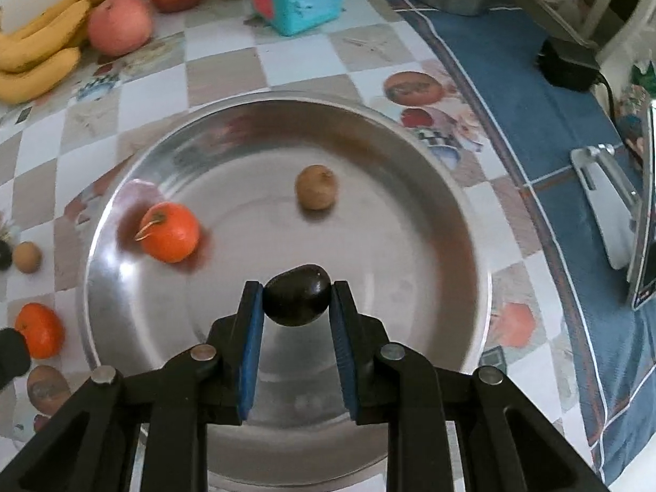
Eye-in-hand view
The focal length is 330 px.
- If the robot picked up the round brown fruit seen at (316, 185), which horizontal direction would it need to carry it to reach the orange seen at (168, 236)?
= left
- Is the round brown fruit seen at (316, 185) narrow enough to fit in a gripper that opens to 40 millimetres?
= yes
- which way does the orange seen at (168, 236) need to move to get to the silver plate seen at (396, 236)? left or right?
= right
